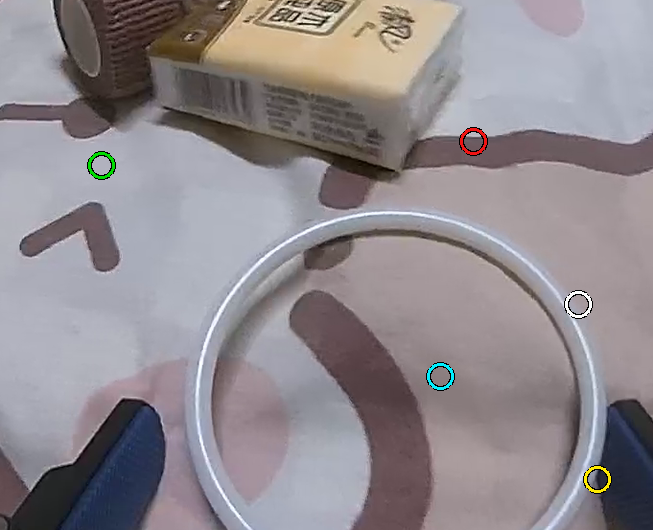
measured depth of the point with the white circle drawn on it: 121 mm
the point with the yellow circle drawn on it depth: 99 mm
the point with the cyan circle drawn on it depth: 113 mm
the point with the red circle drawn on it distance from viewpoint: 148 mm
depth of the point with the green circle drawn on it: 154 mm
